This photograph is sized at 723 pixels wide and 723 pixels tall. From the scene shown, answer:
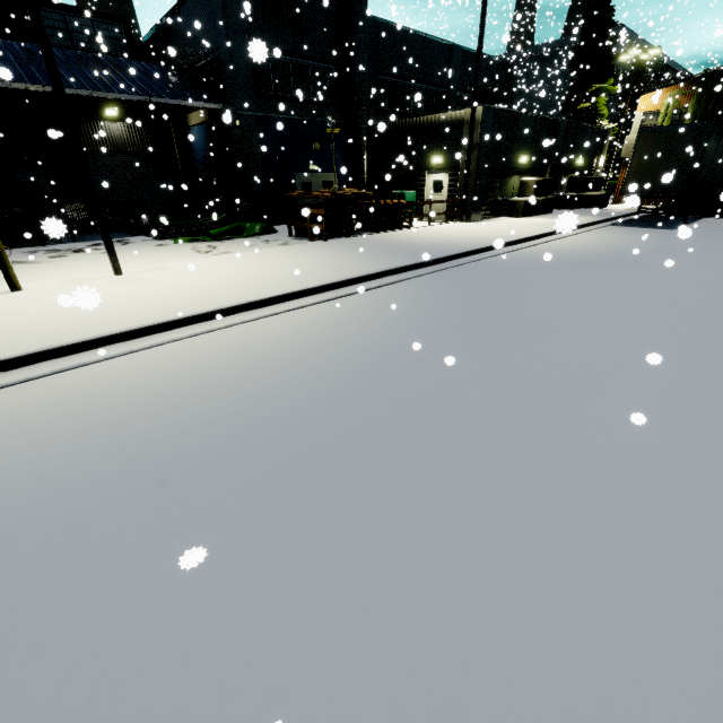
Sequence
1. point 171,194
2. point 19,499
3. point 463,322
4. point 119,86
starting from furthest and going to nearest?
point 171,194, point 119,86, point 463,322, point 19,499

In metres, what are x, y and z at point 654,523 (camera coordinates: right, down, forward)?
(2.28, 1.26, 2.81)

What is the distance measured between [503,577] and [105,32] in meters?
31.4

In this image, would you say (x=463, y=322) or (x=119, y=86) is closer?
(x=463, y=322)

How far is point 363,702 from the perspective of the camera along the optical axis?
1.90m

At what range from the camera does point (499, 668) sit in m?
2.01

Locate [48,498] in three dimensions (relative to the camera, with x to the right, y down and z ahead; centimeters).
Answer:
(-271, 119, 313)

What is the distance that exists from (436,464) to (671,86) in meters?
37.6

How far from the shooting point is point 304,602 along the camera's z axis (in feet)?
7.70

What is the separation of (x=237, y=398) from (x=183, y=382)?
95cm

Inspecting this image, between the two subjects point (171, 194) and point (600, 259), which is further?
point (171, 194)

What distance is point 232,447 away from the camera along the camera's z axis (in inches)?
145

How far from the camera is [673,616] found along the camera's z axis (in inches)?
87.7

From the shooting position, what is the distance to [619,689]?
6.29ft

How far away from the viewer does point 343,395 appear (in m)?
4.54

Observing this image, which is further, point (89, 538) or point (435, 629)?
point (89, 538)

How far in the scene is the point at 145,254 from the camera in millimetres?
12852

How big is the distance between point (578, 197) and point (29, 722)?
30.2 meters

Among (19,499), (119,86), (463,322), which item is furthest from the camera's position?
(119,86)

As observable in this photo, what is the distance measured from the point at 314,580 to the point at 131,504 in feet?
5.74

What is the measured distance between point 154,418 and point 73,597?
2048 millimetres

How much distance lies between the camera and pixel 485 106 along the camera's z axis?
53.8 feet

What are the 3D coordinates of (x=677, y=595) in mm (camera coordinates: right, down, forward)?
(2039, 1513, 2334)
